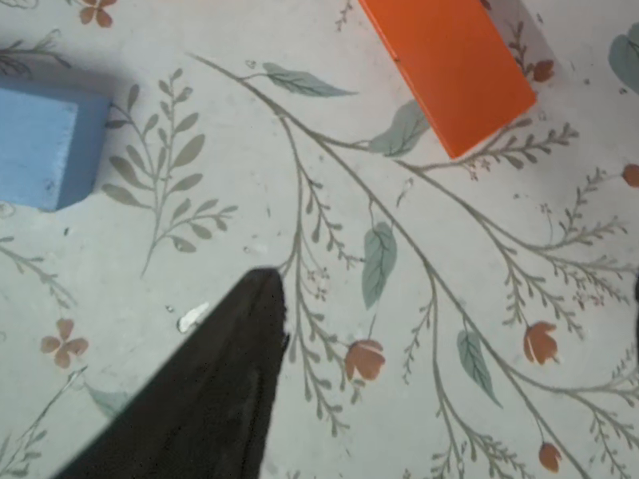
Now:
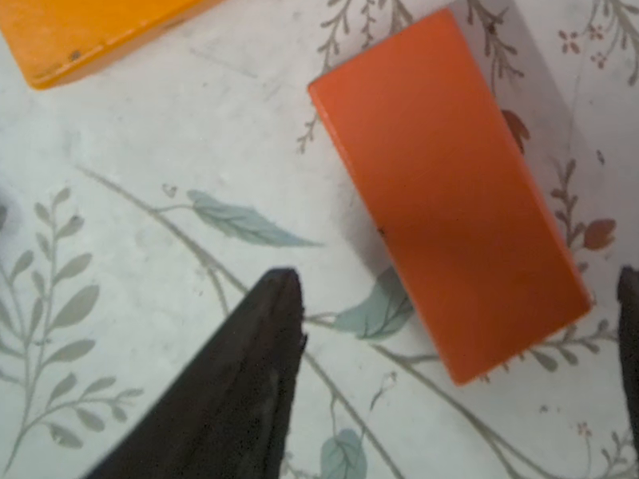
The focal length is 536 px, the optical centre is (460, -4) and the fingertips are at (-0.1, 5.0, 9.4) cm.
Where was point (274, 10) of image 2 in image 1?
out of view
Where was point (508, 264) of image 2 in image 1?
[479, 73]
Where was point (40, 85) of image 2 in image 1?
out of view
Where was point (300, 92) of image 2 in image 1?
out of view
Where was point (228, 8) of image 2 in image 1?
out of view
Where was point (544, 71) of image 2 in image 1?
out of view
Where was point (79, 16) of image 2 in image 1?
out of view
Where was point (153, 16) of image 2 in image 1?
out of view
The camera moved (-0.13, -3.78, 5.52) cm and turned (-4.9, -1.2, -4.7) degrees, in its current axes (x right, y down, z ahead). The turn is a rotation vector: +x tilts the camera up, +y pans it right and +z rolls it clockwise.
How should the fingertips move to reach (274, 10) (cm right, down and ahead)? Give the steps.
In image 1: out of view, so can't triangulate
Estimated depth ~ 11.2 cm
Right of the camera = (x - centre x) * depth / focal length = (274 - 460) * 11.2 / 536 = -3.9 cm
Down from the camera = (y - centre y) * depth / focal length = (10 - (-4)) * 11.2 / 536 = 0.3 cm
Offset = (right, down, depth) - fingertips = (-3.9, 0.3, 11.2) - (-0.1, 5.0, 9.4) = (-3.8, -4.7, 1.8) cm
Between the fingers? no
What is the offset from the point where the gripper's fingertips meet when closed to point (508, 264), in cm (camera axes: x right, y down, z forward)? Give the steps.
In image 1: (479, 73)
Lens distortion: small
With the camera's turn undone = (479, 73) rotated by (4.9, 1.2, 4.7) degrees = (486, 29)
Disparity in y = 29 - 264 = -235 px
Pixels from centre = 29 - (-4) = 33 px
Depth = (focal length * move down - pixels from centre * move ahead) / disparity = (536 * (-3.78) - 33 * 5.52) / (-235) = (-2026.08 - 182.16) / (-235) = -2208.24 / (-235) = 9.4 cm
Right of the camera ~ 0.8 cm
Down from the camera ~ 4.4 cm
Offset = (right, down, depth) - fingertips = (0.8, 4.4, 9.4) - (-0.1, 5.0, 9.4) = (0.9, -0.6, 0.0) cm
Between the fingers? yes
